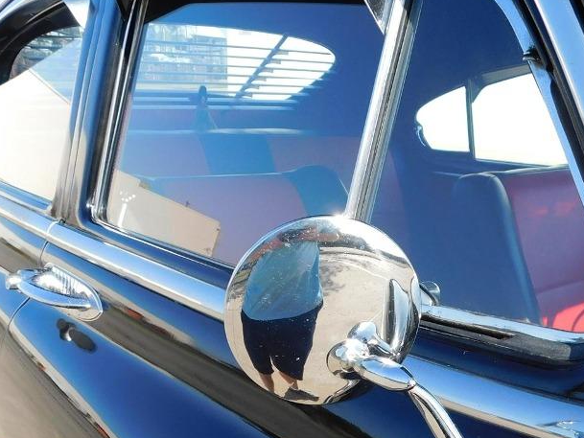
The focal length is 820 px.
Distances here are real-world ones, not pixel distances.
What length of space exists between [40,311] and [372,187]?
928 millimetres

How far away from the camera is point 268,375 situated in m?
0.79

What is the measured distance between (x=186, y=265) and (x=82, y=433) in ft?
1.18

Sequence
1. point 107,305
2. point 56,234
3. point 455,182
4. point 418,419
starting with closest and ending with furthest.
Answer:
point 418,419 → point 455,182 → point 107,305 → point 56,234

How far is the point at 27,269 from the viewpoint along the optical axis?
6.11 ft

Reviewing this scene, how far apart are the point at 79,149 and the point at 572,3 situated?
1236mm

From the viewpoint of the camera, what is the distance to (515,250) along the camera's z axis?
1024 mm

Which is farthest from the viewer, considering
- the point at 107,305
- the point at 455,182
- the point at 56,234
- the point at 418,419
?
the point at 56,234

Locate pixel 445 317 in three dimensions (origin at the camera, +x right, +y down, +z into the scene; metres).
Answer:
(0.19, 0.12, 0.99)

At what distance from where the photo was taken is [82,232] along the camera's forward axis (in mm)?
1759

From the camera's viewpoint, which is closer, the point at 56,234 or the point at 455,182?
the point at 455,182

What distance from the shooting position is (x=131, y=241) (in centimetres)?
161

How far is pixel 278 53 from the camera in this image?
1.61 meters

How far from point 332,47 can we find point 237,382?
0.58 metres

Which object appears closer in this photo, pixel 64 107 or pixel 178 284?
pixel 178 284

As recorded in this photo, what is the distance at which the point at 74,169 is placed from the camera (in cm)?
183

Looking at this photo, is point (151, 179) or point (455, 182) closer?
point (455, 182)

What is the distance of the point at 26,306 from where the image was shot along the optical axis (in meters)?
1.84

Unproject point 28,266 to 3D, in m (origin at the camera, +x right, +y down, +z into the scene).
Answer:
(-0.60, 0.11, 1.94)

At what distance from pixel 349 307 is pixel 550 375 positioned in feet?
0.80

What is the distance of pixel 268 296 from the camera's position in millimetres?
769

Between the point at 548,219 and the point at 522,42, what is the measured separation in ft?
0.70

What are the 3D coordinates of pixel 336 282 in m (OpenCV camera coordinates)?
(0.04, 0.06, 0.75)
